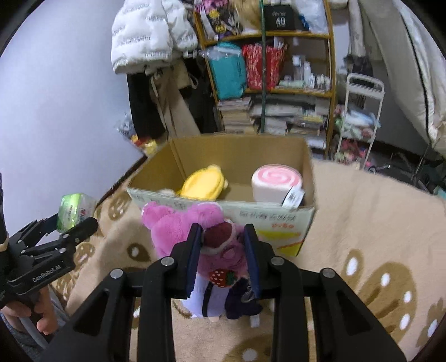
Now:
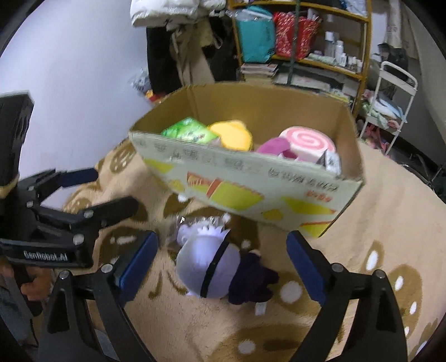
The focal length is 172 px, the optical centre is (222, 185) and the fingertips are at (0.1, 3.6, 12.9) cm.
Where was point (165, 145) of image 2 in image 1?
[159, 199]
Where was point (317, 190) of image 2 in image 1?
[279, 221]
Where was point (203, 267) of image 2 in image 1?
[201, 293]
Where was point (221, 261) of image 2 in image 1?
[215, 286]
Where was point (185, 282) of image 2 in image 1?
[189, 308]
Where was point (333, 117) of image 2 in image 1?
[298, 152]
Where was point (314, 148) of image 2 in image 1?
[282, 183]
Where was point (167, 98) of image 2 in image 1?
[155, 154]
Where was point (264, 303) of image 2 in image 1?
[256, 315]
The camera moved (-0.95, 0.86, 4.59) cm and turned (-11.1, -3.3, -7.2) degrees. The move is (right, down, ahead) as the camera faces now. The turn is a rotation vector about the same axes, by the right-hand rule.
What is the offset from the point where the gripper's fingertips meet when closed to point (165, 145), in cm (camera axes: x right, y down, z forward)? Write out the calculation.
Match in image 1: (159, 199)
Lens distortion: too large to triangulate
Depth ≈ 15.9 cm
Right of the camera ≈ -5.6 cm
Down from the camera ≈ -3.9 cm
Offset = (right, down, depth) - fingertips = (-5.6, -3.9, 15.9) - (0.1, 3.6, 12.9) = (-5.7, -7.5, 3.0) cm
Is that point where the fingertips would close? no
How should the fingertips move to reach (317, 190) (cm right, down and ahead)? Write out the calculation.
Match in image 1: (279, 221)
Lens distortion: too large to triangulate
Depth ≈ 11.9 cm
Right of the camera ≈ 7.4 cm
Down from the camera ≈ 0.4 cm
Offset = (right, down, depth) - fingertips = (7.4, 0.4, 11.9) - (0.1, 3.6, 12.9) = (7.3, -3.2, -1.0) cm
Is that point where the fingertips would close? no
